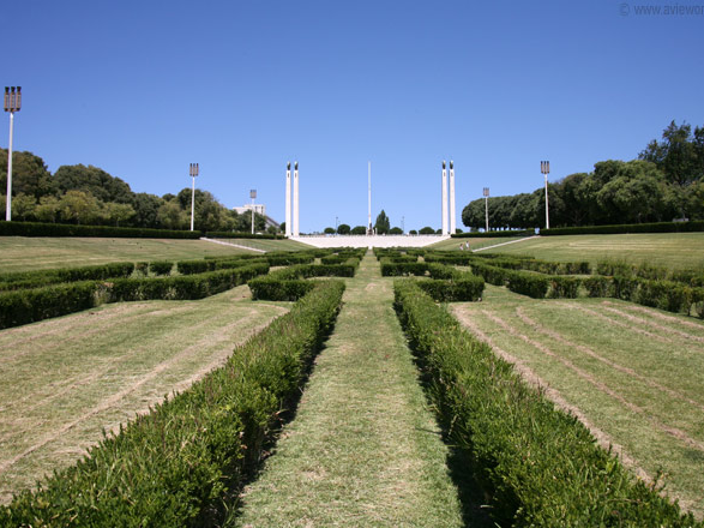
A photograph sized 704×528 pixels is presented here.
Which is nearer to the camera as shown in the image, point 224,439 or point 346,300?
point 224,439

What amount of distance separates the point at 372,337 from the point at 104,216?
60.9m

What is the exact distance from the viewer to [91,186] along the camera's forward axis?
66207 mm

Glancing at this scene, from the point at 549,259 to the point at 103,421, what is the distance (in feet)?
102

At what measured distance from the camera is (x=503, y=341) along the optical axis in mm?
8673

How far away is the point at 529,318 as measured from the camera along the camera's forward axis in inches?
418

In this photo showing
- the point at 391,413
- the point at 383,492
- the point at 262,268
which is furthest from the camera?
the point at 262,268

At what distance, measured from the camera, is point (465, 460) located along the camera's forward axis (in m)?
4.20

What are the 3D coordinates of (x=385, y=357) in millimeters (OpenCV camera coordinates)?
(607, 1663, 7590)

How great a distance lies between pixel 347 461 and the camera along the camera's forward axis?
13.7 ft

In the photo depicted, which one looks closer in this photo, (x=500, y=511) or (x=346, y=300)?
(x=500, y=511)

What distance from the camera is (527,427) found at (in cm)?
315

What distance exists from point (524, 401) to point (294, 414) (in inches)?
111

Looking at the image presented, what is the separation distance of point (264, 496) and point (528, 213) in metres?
81.1

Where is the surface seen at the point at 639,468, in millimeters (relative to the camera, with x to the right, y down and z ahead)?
(2724, 1936, 3920)

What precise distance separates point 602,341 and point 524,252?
3139cm

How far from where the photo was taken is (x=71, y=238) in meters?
37.4

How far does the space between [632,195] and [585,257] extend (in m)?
25.6

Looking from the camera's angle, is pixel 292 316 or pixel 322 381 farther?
pixel 292 316

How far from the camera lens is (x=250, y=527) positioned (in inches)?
127

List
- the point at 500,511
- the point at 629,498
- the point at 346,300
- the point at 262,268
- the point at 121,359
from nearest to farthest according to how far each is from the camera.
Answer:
1. the point at 629,498
2. the point at 500,511
3. the point at 121,359
4. the point at 346,300
5. the point at 262,268

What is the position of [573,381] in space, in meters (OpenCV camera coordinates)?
(3.36, 1.77, 6.32)

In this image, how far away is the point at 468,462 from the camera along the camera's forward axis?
411 cm
